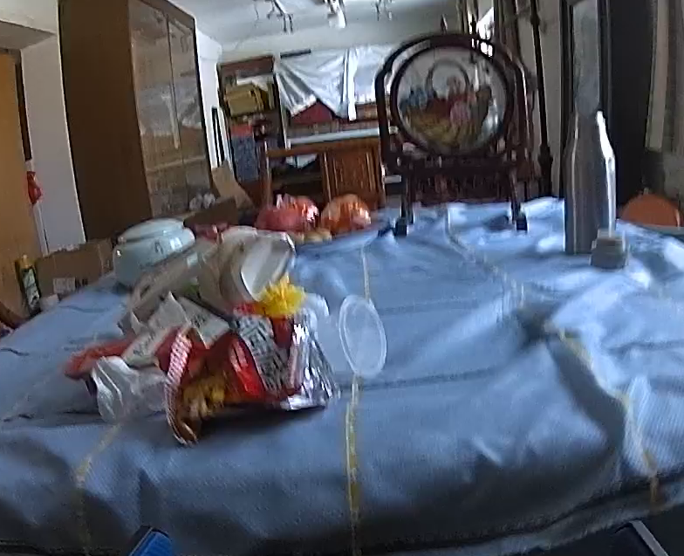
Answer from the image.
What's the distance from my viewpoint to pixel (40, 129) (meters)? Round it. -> 2.6 meters
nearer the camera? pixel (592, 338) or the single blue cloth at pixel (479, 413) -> the single blue cloth at pixel (479, 413)
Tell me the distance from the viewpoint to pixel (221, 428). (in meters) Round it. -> 0.3 meters
